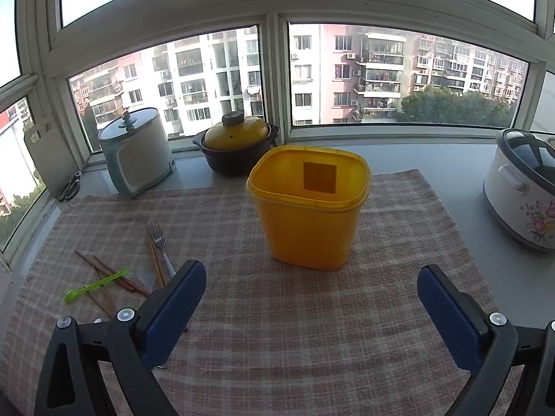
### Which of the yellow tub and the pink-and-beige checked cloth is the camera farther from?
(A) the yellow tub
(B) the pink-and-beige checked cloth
A

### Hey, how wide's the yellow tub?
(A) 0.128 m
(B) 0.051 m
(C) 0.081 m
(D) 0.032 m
A

